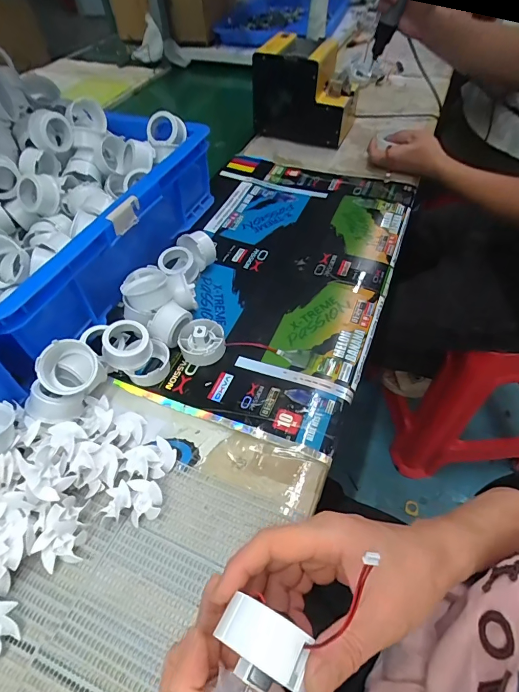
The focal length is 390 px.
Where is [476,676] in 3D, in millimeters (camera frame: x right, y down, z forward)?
(115, 175, 208)

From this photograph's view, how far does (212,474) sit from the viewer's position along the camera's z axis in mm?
383

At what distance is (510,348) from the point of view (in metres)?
0.721

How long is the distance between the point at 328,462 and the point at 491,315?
18.25 inches

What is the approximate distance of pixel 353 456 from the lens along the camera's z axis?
110.0cm

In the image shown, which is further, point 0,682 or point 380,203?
point 380,203

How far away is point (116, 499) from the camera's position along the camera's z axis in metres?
0.351

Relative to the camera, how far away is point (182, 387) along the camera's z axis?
44.7 centimetres

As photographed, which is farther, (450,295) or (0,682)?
(450,295)

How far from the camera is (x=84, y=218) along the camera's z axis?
18.20 inches

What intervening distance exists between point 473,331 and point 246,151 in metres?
0.544

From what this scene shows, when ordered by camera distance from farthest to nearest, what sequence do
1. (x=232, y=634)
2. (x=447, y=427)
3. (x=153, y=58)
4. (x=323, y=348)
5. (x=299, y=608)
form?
1. (x=153, y=58)
2. (x=447, y=427)
3. (x=323, y=348)
4. (x=299, y=608)
5. (x=232, y=634)

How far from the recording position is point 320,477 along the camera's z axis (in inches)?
14.76

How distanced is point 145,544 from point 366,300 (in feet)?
1.224

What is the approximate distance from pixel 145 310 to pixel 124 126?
32.8 cm

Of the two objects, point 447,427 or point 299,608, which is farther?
point 447,427

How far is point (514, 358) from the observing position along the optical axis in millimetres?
779

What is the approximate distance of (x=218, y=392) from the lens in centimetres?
44.1

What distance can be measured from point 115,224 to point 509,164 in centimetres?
114.5

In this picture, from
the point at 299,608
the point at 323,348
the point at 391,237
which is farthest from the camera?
the point at 391,237

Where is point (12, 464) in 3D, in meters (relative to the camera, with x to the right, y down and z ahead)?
(-0.219, 0.105, 0.349)

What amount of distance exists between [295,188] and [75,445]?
0.548 metres

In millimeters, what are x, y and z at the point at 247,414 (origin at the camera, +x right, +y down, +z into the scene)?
(-12, 73, 417)
